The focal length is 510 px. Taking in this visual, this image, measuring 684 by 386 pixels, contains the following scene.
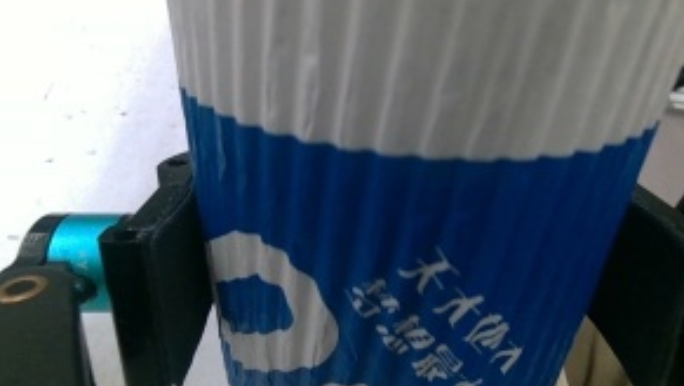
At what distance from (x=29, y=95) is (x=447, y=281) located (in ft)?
0.915

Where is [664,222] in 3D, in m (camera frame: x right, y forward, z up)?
(0.051, 0.080, -0.005)

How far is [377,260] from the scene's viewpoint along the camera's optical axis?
0.063 meters

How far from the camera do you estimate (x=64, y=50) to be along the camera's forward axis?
0.290 meters

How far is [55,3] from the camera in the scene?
313mm

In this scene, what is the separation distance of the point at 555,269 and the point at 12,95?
0.955 feet

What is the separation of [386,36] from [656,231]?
60mm

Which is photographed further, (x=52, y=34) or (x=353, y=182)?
(x=52, y=34)

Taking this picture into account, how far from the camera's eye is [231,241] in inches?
2.90

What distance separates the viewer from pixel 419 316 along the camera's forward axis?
0.218ft

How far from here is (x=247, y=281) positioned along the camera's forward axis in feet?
0.245

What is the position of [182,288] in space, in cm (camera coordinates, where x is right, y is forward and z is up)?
(-2.5, 8.1, -1.5)

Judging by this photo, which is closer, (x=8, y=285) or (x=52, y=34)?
(x=8, y=285)

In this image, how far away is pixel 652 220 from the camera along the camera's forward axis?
8.2 cm

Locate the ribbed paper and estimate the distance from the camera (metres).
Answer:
(410,248), 0.061 metres

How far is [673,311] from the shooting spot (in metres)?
0.078

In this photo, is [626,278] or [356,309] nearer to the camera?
[356,309]

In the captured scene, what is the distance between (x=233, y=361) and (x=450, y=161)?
55mm
